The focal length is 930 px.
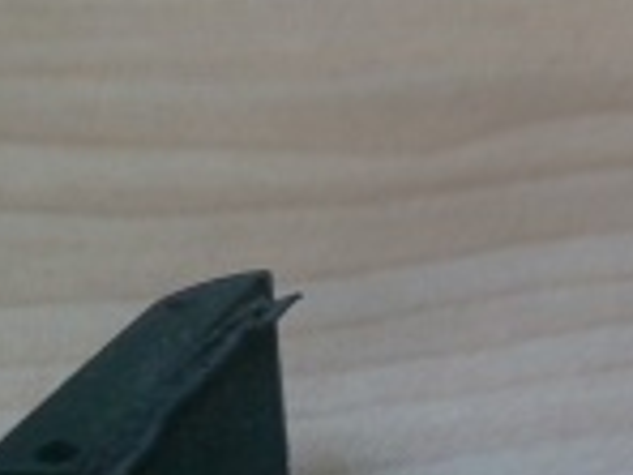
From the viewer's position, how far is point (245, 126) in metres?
0.149

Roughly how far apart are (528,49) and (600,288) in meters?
0.045

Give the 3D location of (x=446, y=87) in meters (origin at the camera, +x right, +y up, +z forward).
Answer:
(0.021, 0.024, 0.148)

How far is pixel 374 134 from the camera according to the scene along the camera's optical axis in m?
0.145

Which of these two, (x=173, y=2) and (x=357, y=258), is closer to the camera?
(x=357, y=258)

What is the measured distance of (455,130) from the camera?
14.3 centimetres

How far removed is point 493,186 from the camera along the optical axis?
0.137m

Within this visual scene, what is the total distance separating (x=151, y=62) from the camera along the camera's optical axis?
0.159 metres

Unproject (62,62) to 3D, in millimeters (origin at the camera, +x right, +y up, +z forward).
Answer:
(-39, 28, 161)

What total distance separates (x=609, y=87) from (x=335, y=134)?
0.144 ft

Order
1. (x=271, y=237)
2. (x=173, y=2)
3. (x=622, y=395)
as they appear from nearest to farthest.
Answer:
(x=622, y=395), (x=271, y=237), (x=173, y=2)

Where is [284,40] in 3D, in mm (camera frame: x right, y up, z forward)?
(-4, 32, 157)

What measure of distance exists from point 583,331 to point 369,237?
0.111 ft

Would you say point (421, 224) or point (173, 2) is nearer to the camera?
point (421, 224)

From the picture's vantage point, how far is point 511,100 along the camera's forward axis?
0.145 meters

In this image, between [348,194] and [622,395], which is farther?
[348,194]

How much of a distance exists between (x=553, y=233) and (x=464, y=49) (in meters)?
0.037

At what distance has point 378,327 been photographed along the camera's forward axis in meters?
0.129

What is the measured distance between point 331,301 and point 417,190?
2.1 cm

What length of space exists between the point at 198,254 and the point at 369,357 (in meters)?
0.029

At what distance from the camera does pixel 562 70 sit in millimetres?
146

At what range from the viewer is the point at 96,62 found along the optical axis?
0.525 feet

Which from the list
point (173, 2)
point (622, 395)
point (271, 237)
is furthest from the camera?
point (173, 2)
